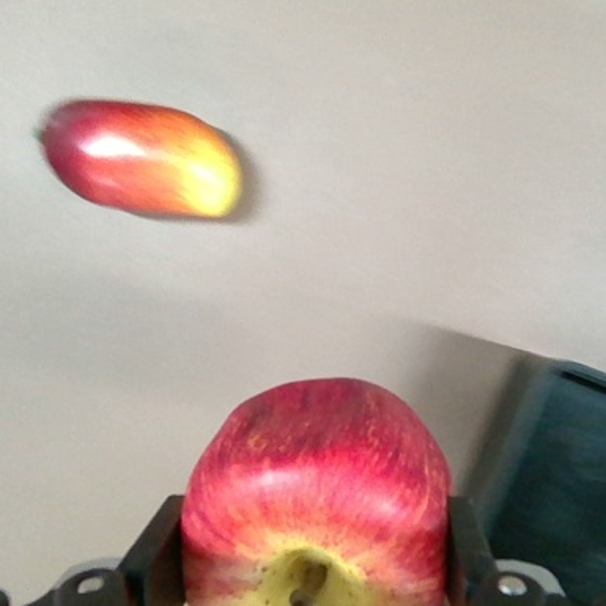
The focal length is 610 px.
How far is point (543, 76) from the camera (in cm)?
37.7
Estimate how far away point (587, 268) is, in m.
0.385
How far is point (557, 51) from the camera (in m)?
0.375
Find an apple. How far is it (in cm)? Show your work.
Position in the image: (315, 524)
Opposite edges: (181, 531), (446, 531)
Apparent size = 446 - 181 = 265 px
Actual size ≈ 6.0 cm
Depth = focal length · actual size / apparent size = 610 · 6.0 / 265 = 13.8 cm
